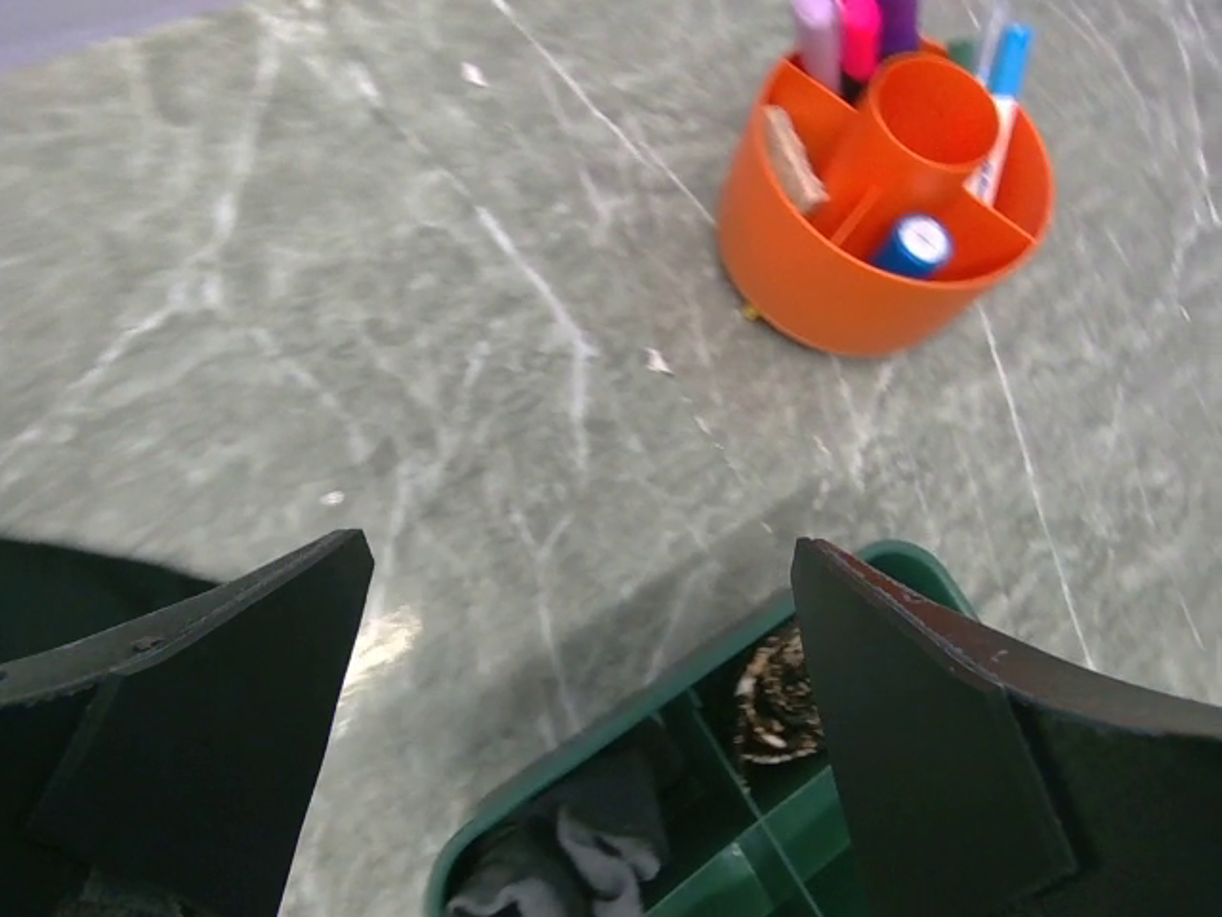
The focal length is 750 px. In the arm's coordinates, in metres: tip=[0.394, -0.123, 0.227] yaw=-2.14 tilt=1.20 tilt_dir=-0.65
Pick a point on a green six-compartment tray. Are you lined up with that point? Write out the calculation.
Green six-compartment tray: at (573, 772)
Spot straight below the gripper: (510, 638)
Gap right in the picture ~ 0.020 m
Gap up in the picture ~ -0.051 m
Picture right, in the arm's axes = (cos(yaw), sin(yaw)) = (cos(-2.14), sin(-2.14)) = (-0.539, -0.842)
Picture up, in the arm's axes = (-sin(yaw), cos(yaw)) = (0.842, -0.539)
Move = gap right * picture right + gap up * picture up = 0.020 * (-0.539, -0.842) + (-0.051) * (0.842, -0.539) = (-0.054, 0.011) m
Goal = tip + move = (0.394, -0.123) + (-0.054, 0.011) = (0.340, -0.112) m
Distance to move = sqrt((-0.054)**2 + 0.011**2) = 0.055 m
Lined up (within 0.02 m)? 0.055 >= 0.02, so no
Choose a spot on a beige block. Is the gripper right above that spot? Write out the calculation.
Beige block: at (789, 155)
Spot straight below the gripper: (510, 638)
Gap right in the picture ~ 0.121 m
Gap up in the picture ~ 0.228 m
Picture right, in the arm's axes = (cos(yaw), sin(yaw)) = (cos(-2.14), sin(-2.14)) = (-0.539, -0.842)
Picture up, in the arm's axes = (-sin(yaw), cos(yaw)) = (0.842, -0.539)
Move = gap right * picture right + gap up * picture up = 0.121 * (-0.539, -0.842) + 0.228 * (0.842, -0.539) = (0.127, -0.225) m
Goal = tip + move = (0.394, -0.123) + (0.127, -0.225) = (0.521, -0.348) m
Distance to move = sqrt(0.127**2 + (-0.225)**2) = 0.258 m
Lined up (within 0.02 m)? 0.258 >= 0.02, so no
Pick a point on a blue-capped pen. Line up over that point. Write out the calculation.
Blue-capped pen: at (1005, 58)
Spot straight below the gripper: (510, 638)
Gap right in the picture ~ 0.216 m
Gap up in the picture ~ 0.268 m
Picture right, in the arm's axes = (cos(yaw), sin(yaw)) = (cos(-2.14), sin(-2.14)) = (-0.539, -0.842)
Picture up, in the arm's axes = (-sin(yaw), cos(yaw)) = (0.842, -0.539)
Move = gap right * picture right + gap up * picture up = 0.216 * (-0.539, -0.842) + 0.268 * (0.842, -0.539) = (0.109, -0.326) m
Goal = tip + move = (0.394, -0.123) + (0.109, -0.326) = (0.503, -0.449) m
Distance to move = sqrt(0.109**2 + (-0.326)**2) = 0.344 m
Already lined up (within 0.02 m)? 0.344 >= 0.02, so no
